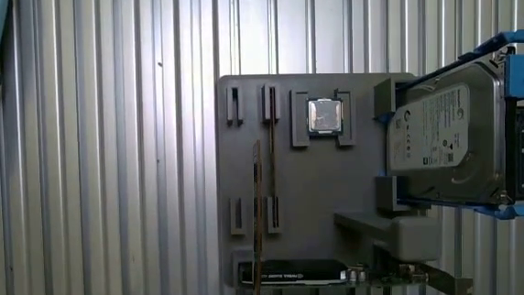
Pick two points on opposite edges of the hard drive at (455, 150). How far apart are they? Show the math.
Actual span ≈ 9.8 cm
Edge pixels: (455, 69), (455, 202)
Apparent span = 202 - 69 = 133 px
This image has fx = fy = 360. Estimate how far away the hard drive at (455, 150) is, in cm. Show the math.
Distance from the camera = focal length * actual span / apparent span = 360 * 9.8 / 133 = 26.5 cm
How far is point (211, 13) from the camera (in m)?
0.364
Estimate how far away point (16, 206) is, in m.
0.364
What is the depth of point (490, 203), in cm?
24.1
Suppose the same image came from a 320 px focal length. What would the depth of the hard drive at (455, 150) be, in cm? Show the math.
Distance from the camera = focal length * actual span / apparent span = 320 * 9.8 / 133 = 23.6 cm
